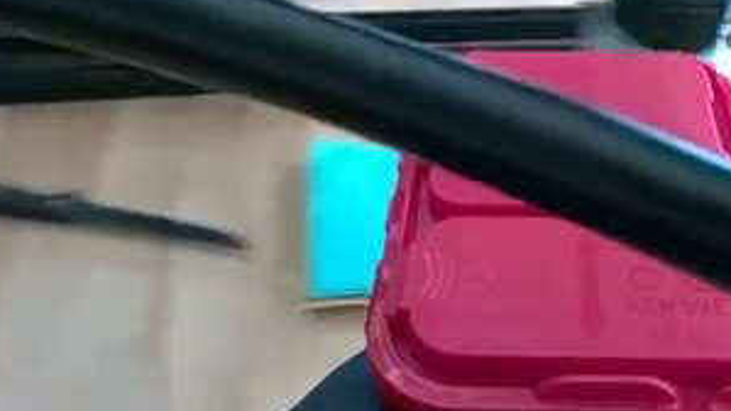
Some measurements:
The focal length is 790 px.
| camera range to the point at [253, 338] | 44.2 centimetres. |
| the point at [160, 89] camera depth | 59.4 centimetres. |
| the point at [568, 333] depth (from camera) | 7.6 centimetres. |
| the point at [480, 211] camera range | 8.9 centimetres. |
